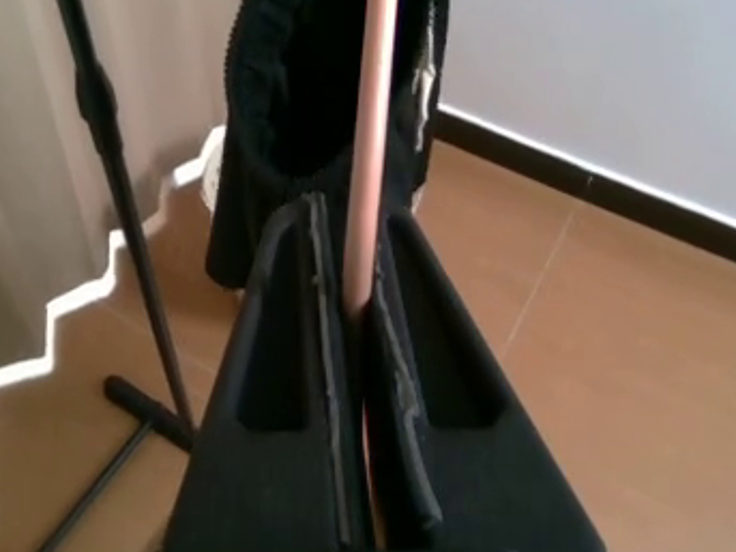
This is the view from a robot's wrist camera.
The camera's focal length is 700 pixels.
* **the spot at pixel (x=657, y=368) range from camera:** 1.44 metres
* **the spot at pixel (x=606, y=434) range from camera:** 1.35 metres
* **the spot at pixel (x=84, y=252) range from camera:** 1.28 metres
